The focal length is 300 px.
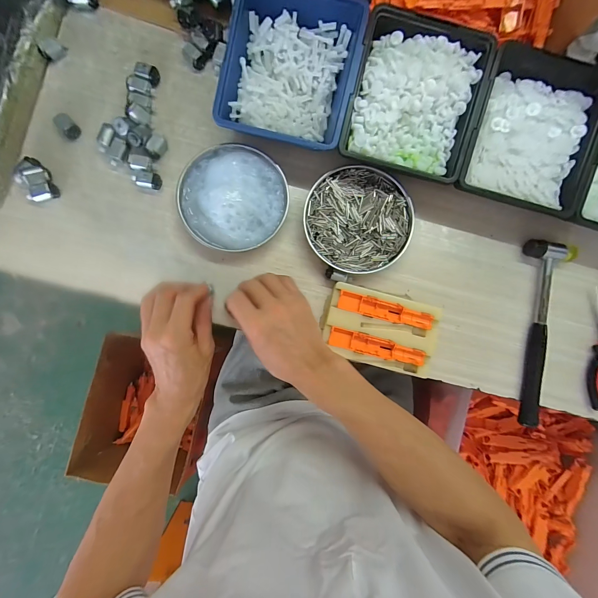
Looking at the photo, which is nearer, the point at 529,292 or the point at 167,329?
the point at 167,329

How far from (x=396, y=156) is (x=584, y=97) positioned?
233 mm

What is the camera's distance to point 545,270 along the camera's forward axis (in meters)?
0.387

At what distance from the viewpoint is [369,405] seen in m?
0.301

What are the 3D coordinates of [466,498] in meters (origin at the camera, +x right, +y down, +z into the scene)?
(0.150, 0.180, 0.265)

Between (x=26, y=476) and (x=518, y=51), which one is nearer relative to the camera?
(x=518, y=51)

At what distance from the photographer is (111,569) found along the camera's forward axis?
27.1 cm

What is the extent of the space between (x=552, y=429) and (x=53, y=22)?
1067mm

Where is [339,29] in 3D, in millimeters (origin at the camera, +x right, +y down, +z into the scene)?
(48, -317, 347)

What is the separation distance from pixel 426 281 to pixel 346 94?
0.797 ft

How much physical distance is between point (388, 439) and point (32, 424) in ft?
3.983

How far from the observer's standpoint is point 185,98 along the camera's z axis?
0.388 meters

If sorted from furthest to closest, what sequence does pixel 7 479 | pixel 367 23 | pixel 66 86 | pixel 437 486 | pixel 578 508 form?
pixel 7 479 → pixel 578 508 → pixel 66 86 → pixel 367 23 → pixel 437 486

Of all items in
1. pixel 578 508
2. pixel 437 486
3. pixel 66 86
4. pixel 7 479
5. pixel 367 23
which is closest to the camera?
pixel 437 486

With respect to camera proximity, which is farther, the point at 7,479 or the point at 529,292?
the point at 7,479

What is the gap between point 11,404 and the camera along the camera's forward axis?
983 millimetres

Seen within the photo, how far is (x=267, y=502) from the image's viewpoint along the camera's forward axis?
31.5 centimetres

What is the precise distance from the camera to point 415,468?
285 millimetres

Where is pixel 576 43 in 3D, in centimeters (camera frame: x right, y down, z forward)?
(34.4, -31.6, 36.6)

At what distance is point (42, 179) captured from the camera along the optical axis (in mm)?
357

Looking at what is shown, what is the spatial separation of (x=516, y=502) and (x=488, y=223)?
0.580 meters

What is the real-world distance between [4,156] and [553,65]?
69.9cm

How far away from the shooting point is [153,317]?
1.027 feet
